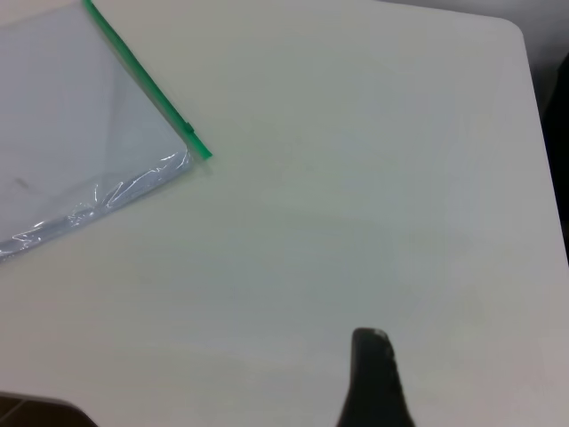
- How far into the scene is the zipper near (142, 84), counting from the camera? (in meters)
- The zipper near (142, 84) sits about 0.616 meters away.
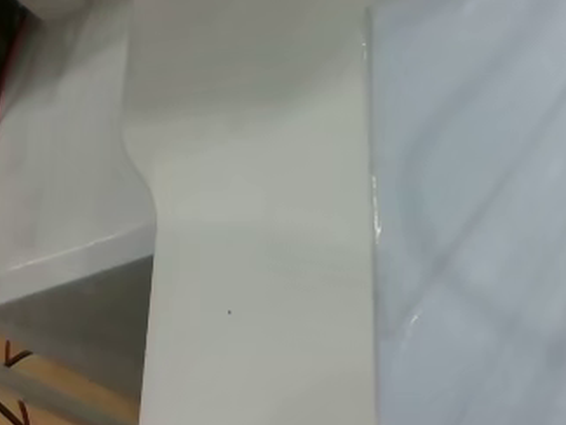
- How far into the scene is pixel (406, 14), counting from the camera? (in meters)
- Pixel (406, 14) sits about 0.393 meters away.
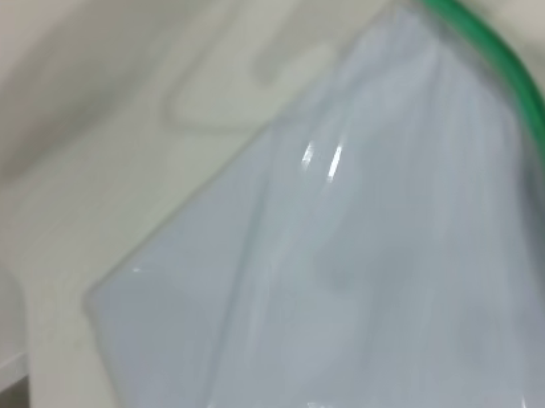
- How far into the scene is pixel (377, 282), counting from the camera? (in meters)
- Pixel (377, 282) sits about 0.321 meters away.
